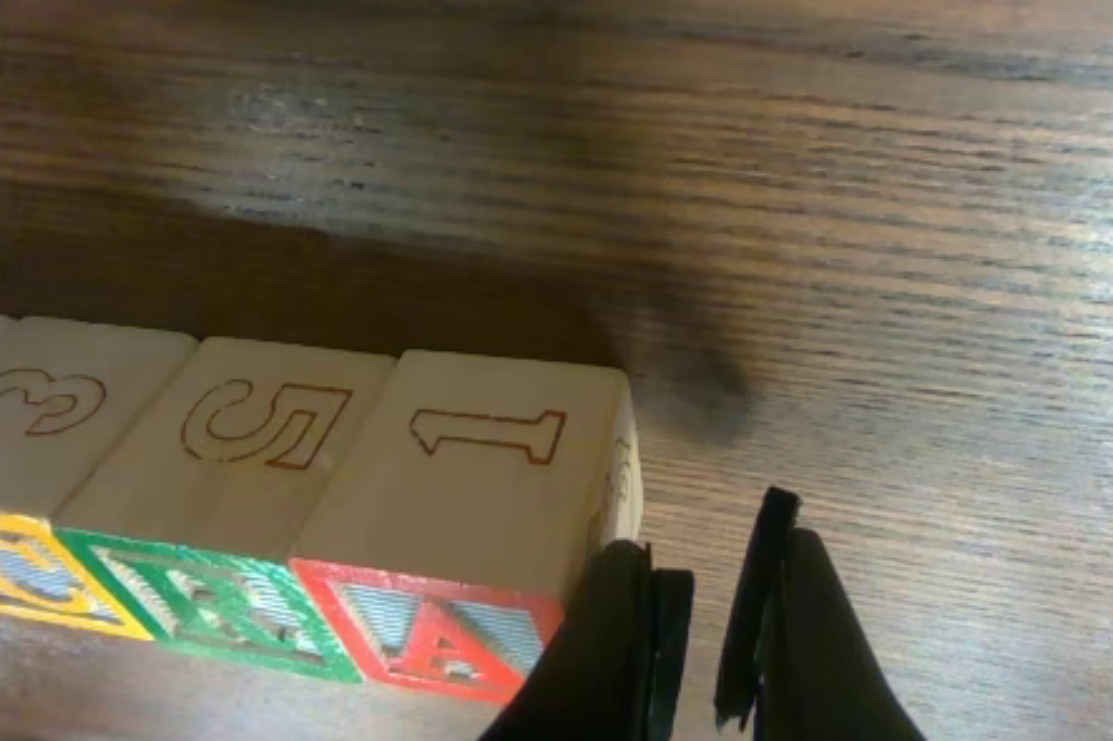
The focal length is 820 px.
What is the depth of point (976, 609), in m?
0.120
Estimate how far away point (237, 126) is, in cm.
8.5
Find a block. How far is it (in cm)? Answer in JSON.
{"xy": [182, 518], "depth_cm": 8.7}
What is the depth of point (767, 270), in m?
0.085
